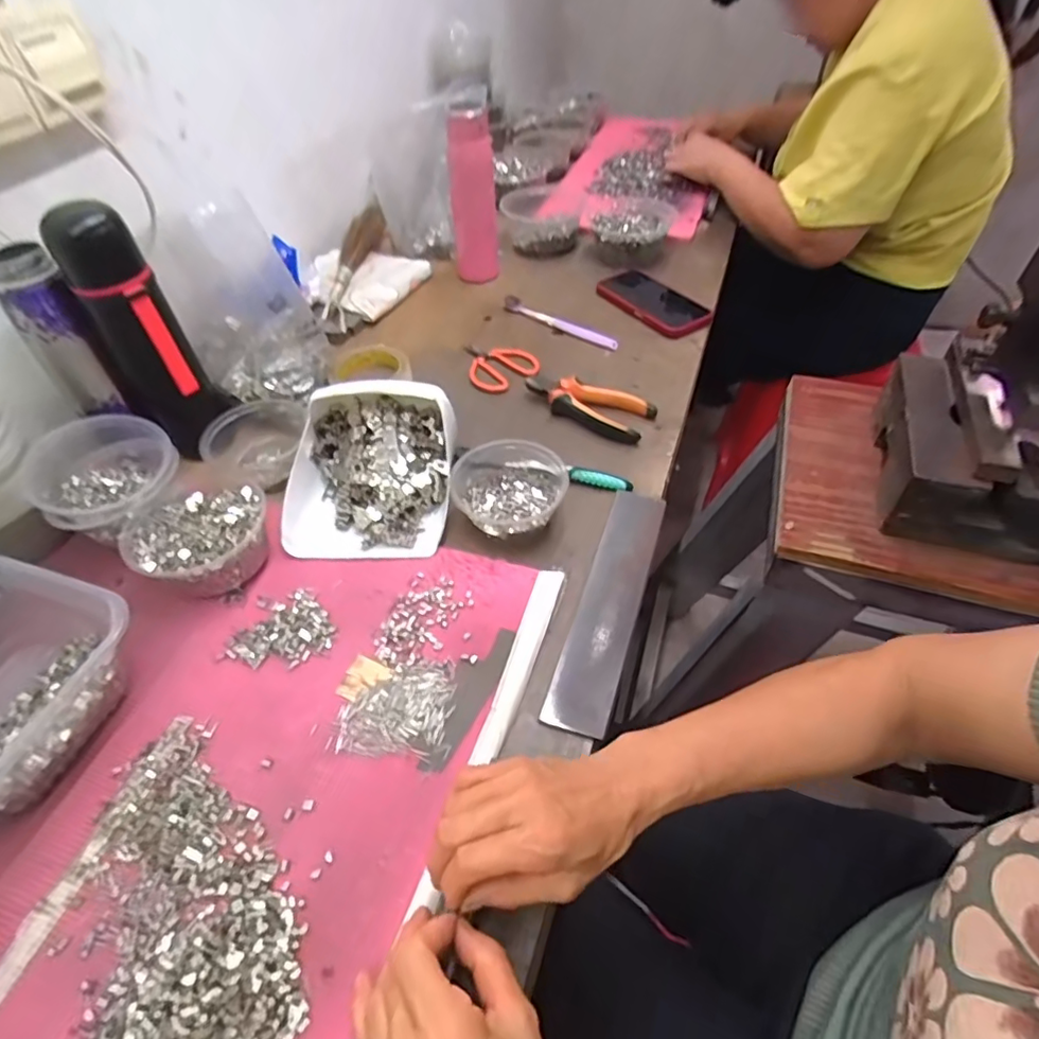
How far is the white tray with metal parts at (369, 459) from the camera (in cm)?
57.1
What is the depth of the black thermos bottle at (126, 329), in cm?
56.8
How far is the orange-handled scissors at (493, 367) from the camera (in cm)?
74.3
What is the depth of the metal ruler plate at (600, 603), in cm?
51.2
